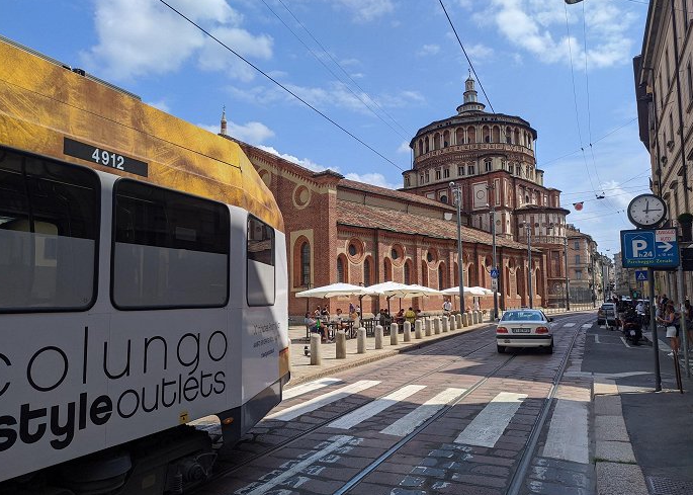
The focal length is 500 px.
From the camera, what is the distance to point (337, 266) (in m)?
33.7

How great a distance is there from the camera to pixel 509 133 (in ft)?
241

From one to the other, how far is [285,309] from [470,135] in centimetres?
7027

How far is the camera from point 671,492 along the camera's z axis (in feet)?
15.2

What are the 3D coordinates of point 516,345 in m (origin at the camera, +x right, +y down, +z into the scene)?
(5.46, 3.15, 15.90)

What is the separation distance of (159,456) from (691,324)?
813 inches

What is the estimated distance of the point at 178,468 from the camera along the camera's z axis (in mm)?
4337

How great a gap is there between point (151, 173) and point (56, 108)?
32.7 inches

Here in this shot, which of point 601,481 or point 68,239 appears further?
point 601,481

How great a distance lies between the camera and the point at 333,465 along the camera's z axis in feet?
18.6

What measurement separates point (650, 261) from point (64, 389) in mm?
9590

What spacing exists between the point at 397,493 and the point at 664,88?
2616 centimetres

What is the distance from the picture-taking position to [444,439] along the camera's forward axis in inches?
263

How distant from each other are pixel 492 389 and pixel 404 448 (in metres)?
4.59

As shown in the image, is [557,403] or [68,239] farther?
[557,403]

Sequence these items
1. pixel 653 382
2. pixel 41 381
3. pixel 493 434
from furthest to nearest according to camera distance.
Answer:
1. pixel 653 382
2. pixel 493 434
3. pixel 41 381

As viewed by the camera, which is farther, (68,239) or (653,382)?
(653,382)

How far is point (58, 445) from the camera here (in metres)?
3.08

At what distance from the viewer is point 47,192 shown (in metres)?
3.14

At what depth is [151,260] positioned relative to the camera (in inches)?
151

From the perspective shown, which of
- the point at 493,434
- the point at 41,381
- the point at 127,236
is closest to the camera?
the point at 41,381

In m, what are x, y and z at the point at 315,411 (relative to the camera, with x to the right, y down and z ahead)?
(-0.53, 2.77, 8.37)

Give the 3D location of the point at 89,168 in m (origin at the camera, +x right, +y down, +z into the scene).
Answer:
(-1.78, -0.55, 3.43)
